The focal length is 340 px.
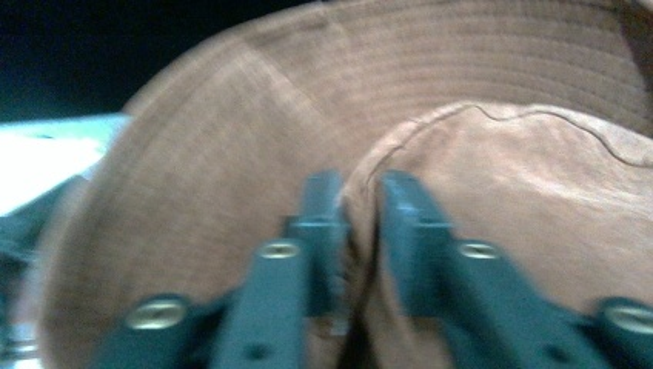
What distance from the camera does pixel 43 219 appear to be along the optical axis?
0.21 m

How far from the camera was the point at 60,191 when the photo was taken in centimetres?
21.3

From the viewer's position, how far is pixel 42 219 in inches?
8.10

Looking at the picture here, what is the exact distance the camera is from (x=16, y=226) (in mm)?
194

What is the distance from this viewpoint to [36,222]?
203mm

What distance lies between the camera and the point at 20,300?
19.2 centimetres

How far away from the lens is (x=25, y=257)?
197mm
